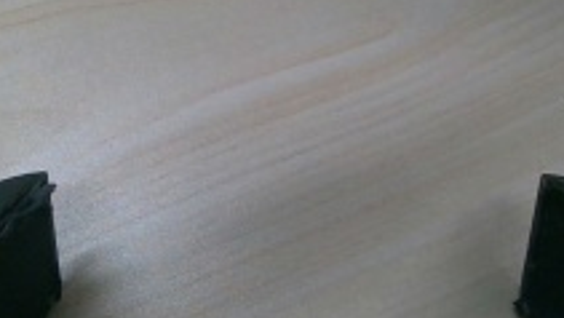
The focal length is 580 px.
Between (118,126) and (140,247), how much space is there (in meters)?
0.027

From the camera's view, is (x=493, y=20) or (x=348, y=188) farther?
(x=493, y=20)

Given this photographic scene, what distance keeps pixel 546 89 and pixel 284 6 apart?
60 mm

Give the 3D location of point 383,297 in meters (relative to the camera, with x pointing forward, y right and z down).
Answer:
(0.102, 0.018, 0.024)

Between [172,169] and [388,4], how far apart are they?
0.212 feet

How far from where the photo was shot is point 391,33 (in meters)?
0.133

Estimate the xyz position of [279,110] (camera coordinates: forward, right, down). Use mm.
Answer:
(121, -1, -10)

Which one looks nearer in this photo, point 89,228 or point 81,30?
point 89,228

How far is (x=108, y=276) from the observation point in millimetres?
101

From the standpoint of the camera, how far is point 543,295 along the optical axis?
8.7cm

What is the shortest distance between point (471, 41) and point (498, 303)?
0.196 ft

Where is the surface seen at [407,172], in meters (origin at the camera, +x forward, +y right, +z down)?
(0.115, 0.024, 0.003)

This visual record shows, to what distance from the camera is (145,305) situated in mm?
99

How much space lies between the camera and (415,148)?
118 mm

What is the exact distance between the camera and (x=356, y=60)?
12.8 centimetres

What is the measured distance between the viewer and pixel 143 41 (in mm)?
128

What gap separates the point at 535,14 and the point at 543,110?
1.07 inches

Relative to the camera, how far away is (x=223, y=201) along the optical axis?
0.110 metres

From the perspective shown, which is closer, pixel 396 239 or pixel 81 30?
pixel 396 239

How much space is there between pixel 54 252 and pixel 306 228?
0.045 m

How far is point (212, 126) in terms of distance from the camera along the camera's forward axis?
0.118 metres
